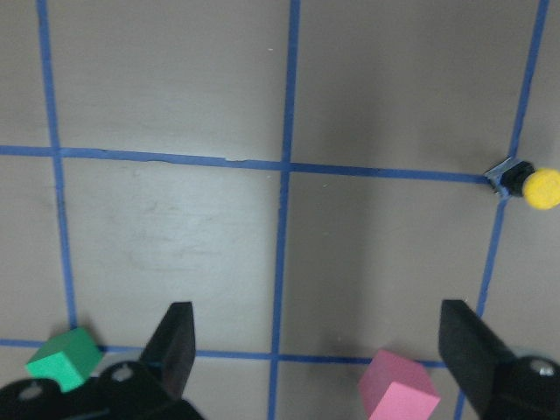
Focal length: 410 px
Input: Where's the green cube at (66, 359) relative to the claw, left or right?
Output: Left
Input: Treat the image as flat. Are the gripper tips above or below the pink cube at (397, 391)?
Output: Above
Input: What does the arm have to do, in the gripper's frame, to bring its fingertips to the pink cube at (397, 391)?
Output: 10.3cm right, then 21.6cm down, then 25.0cm forward
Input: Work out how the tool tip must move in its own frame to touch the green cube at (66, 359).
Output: 25.5cm left, then 18.0cm down, then 24.5cm forward
